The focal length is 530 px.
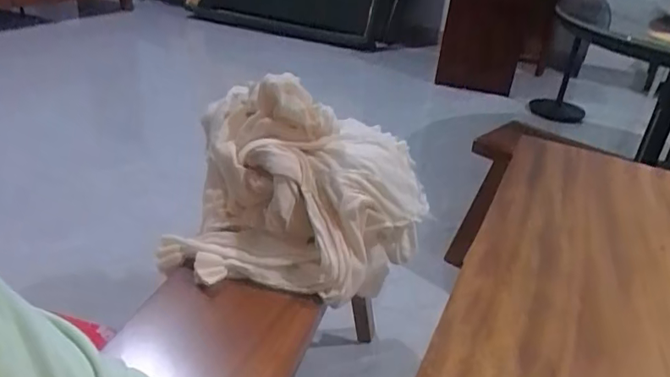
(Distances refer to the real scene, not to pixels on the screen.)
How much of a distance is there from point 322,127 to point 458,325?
641 millimetres

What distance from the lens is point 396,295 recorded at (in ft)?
5.336

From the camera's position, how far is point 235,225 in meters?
1.064

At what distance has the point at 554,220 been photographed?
2.149 ft

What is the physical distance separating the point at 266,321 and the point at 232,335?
0.061 meters

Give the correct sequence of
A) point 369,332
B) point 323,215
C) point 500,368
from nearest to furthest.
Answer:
point 500,368 < point 323,215 < point 369,332

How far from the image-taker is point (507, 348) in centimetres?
46.2

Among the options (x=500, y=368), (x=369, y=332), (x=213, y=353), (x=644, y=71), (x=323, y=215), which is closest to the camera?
(x=500, y=368)

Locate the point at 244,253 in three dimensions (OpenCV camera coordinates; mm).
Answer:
(-167, 120, 977)

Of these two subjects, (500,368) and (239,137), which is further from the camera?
(239,137)

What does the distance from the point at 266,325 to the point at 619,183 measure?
22.92 inches

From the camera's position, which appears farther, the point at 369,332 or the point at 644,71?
the point at 644,71

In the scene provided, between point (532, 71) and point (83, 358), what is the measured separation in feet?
8.616

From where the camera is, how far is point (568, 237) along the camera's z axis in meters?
0.631

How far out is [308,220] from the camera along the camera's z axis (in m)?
0.940

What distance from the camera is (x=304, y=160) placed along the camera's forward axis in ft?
3.244

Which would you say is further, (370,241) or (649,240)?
(370,241)

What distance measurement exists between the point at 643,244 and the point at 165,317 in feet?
2.392

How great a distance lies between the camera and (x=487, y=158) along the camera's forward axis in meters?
1.624

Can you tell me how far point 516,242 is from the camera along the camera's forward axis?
60.1cm

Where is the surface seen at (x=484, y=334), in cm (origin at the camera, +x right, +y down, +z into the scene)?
(13.4, 13.1, 47.4)

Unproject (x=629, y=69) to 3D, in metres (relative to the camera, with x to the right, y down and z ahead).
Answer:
(1.410, -0.568, 2.525)

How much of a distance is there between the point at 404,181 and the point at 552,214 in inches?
18.00
